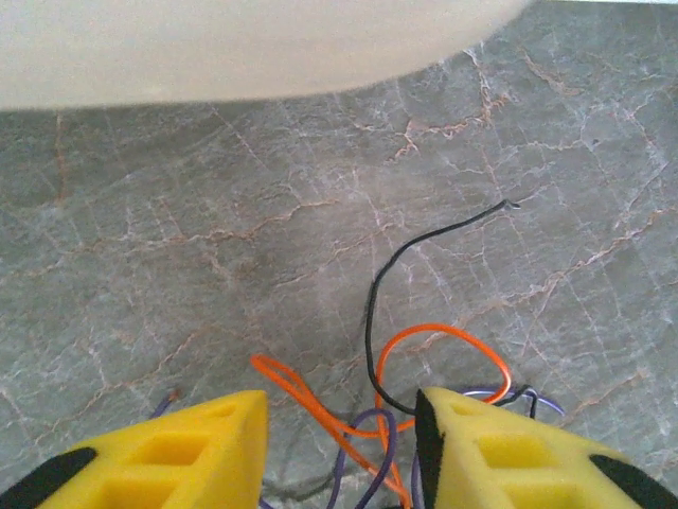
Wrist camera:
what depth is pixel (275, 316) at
approx. 5.2 inches
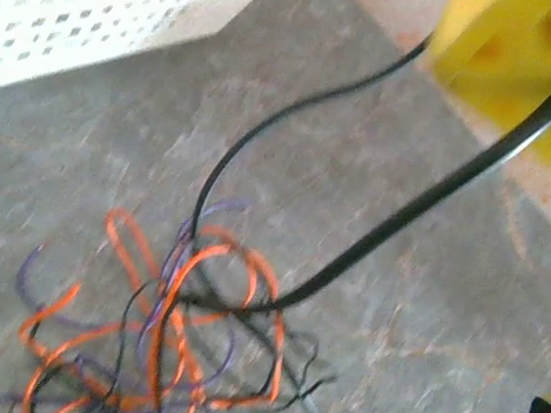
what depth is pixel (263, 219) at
approx. 11.6 inches
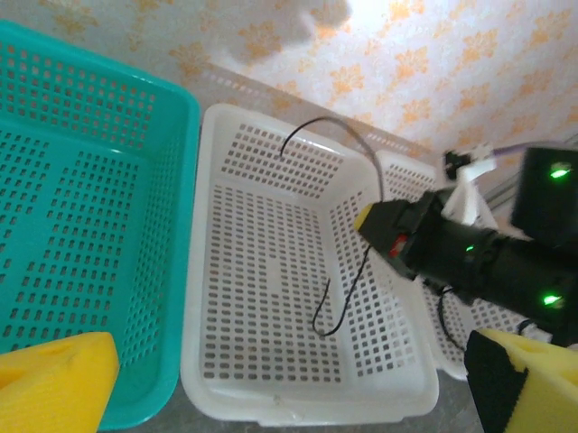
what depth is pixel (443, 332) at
approx. 21.7 inches
